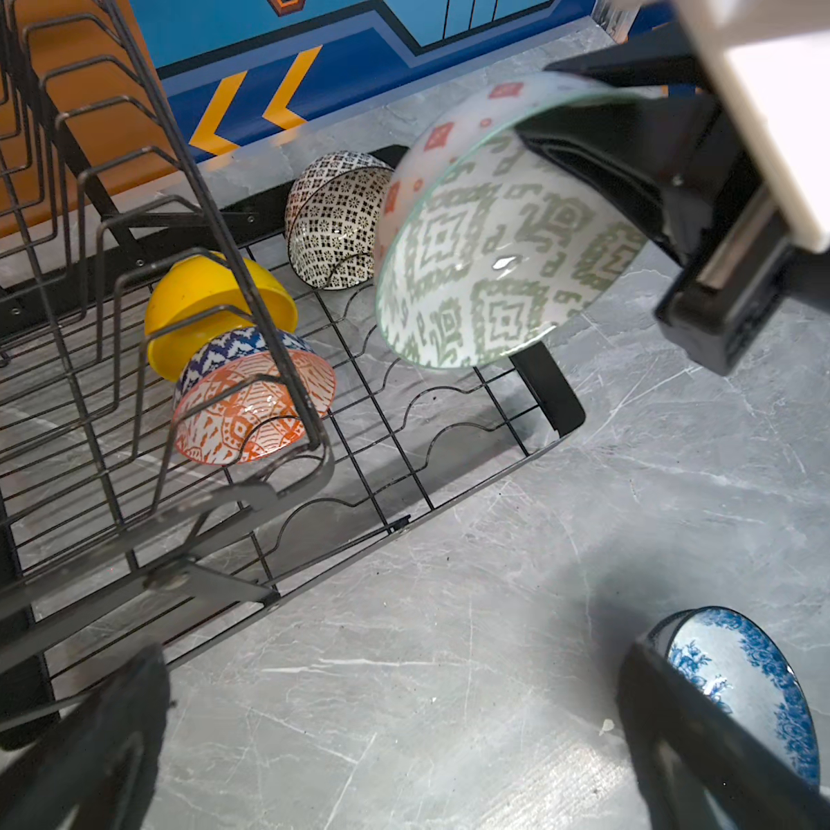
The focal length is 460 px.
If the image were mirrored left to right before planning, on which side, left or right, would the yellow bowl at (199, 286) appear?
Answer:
Right
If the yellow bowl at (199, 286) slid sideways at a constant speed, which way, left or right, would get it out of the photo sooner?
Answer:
Left
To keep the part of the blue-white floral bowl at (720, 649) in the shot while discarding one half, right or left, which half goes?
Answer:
Left
